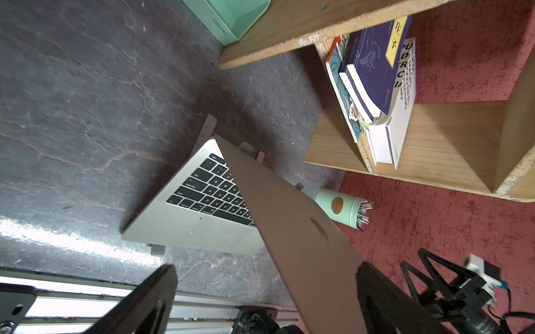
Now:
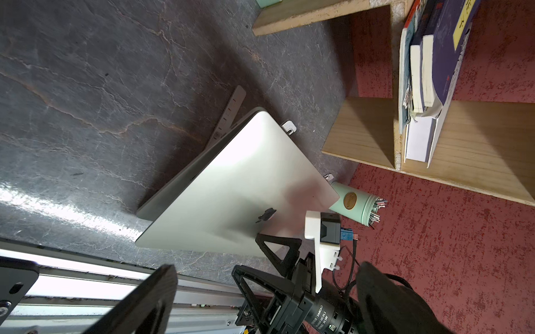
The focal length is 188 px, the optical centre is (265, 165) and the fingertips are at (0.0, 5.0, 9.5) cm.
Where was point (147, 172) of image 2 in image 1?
[130, 199]
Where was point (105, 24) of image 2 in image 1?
[84, 83]
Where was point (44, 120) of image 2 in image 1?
[37, 166]
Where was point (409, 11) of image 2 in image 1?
[331, 47]
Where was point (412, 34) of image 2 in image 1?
[339, 63]
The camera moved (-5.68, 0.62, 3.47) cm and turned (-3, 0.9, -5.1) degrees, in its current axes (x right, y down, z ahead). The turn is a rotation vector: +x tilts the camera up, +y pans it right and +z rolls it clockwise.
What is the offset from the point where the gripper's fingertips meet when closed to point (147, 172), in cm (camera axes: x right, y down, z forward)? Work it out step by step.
Same point in image 1: (130, 199)
Lens distortion: small
Corrected for the turn = (130, 199) rotated by (3, -0.9, 5.1) degrees = (124, 177)
Shift in x = 124 - 147 = -23 px
Pixels from centre = 124 - 265 = -141 px
Depth = (focal length · move right - pixels from centre · move ahead) / shift = (188 · (-5.68) - (-141) · 3.47) / (-23) = (-1067.84 - (-489.27)) / (-23) = -578.57 / (-23) = 25.2 cm
Right of the camera = (x - centre x) · depth / focal length = (147 - 265) · 25.2 / 188 = -15.8 cm
Down from the camera = (y - centre y) · depth / focal length = (172 - 165) · 25.2 / 188 = 0.9 cm
From the fingertips = (right, down, depth) - fingertips = (-15.8, 0.9, 25.2) - (0.0, 5.0, 9.5) = (-15.8, -4.1, 15.7) cm
Between the fingers? no
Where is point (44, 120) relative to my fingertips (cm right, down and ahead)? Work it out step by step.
Same point in image 1: (37, 166)
Lens distortion: small, but non-square pixels can throw off triangulation
Depth by eye ≈ 17.3 cm
Right of the camera ≈ -20.5 cm
Down from the camera ≈ -3.9 cm
From the fingertips = (right, down, depth) - fingertips = (-20.5, -3.9, 17.3) - (0.0, 5.0, 9.5) = (-20.5, -8.9, 7.8) cm
Between the fingers? no
